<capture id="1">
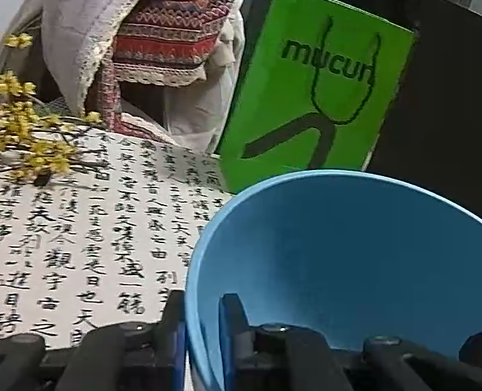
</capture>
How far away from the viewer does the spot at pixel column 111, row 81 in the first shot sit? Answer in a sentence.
The camera is separated from the spot at pixel column 111, row 81 in the first shot by 93 cm.

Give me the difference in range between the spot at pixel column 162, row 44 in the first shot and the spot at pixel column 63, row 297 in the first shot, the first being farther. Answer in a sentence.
The depth gap between the spot at pixel column 63, row 297 in the first shot and the farther spot at pixel column 162, row 44 in the first shot is 69 cm.

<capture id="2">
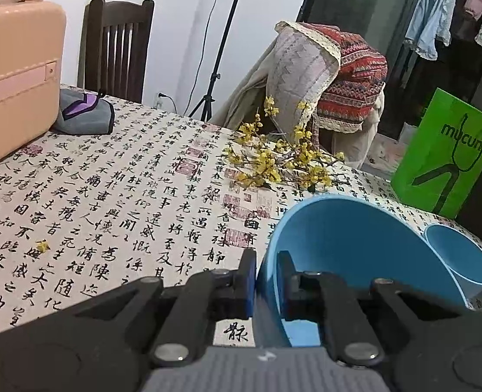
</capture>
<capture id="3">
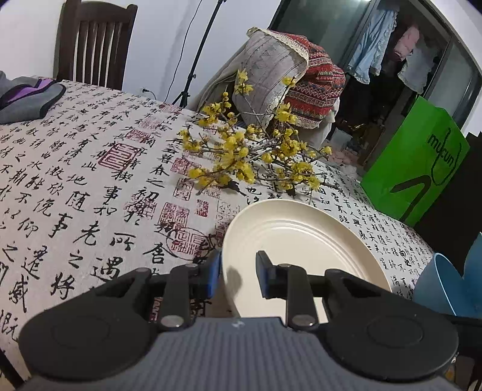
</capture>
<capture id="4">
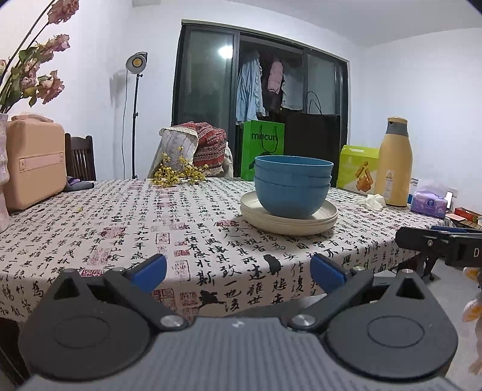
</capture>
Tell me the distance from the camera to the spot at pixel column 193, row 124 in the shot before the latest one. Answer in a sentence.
The camera sees the spot at pixel column 193, row 124 in the shot before the latest one at a depth of 38 cm.

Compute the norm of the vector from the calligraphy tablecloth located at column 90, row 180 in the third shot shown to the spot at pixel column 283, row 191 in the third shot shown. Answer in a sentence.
The distance separating the calligraphy tablecloth located at column 90, row 180 in the third shot shown and the spot at pixel column 283, row 191 in the third shot shown is roughly 25 cm.

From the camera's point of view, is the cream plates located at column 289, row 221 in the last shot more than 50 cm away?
No

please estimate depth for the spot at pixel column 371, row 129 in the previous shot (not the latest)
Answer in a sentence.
The range from the camera to the spot at pixel column 371, row 129 in the previous shot (not the latest) is 318 cm.

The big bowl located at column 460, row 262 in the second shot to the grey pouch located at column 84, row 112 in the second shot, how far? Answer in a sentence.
In the real scene, the big bowl located at column 460, row 262 in the second shot and the grey pouch located at column 84, row 112 in the second shot are separated by 78 cm, point to point.

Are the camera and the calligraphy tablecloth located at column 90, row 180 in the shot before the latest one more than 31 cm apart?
No

